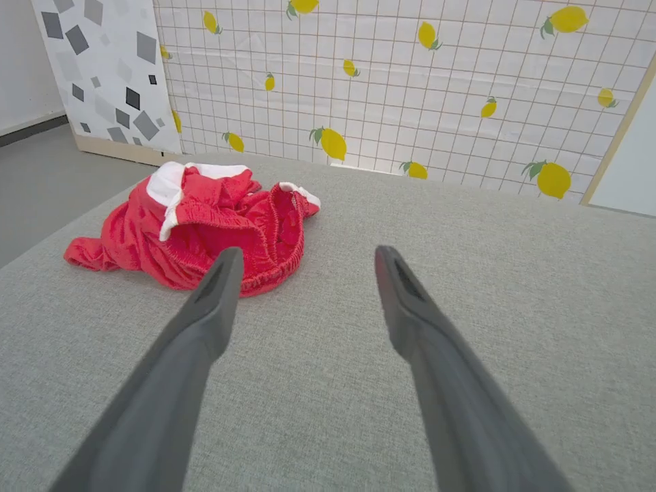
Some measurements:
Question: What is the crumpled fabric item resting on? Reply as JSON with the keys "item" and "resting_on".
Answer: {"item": "crumpled fabric item", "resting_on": "flat grey surface"}

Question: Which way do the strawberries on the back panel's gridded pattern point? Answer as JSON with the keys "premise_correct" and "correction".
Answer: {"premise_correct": false, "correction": "The fruits on the gridded panel are yellow lemons with green leaves, not strawberries."}

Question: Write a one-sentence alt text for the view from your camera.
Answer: A crumpled red and white piece of fabric lies on a grey surface beyond two dark gripper fingers, with a lemon-patterned panel behind.

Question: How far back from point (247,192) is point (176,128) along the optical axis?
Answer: 0.735 metres

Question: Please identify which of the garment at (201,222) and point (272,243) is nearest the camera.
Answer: the garment at (201,222)

